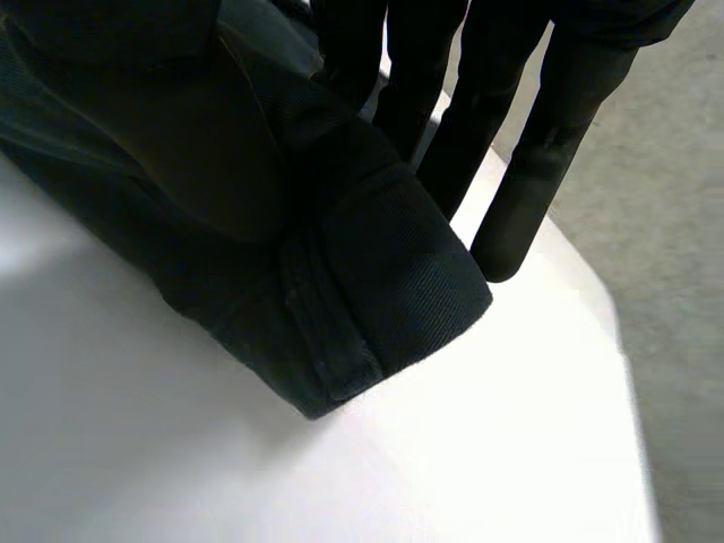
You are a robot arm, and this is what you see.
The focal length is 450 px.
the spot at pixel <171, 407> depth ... 13.8 cm
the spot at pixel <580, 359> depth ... 39.6 cm
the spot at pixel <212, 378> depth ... 15.2 cm
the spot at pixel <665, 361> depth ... 65.6 cm
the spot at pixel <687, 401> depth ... 66.5 cm
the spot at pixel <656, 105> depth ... 54.2 cm
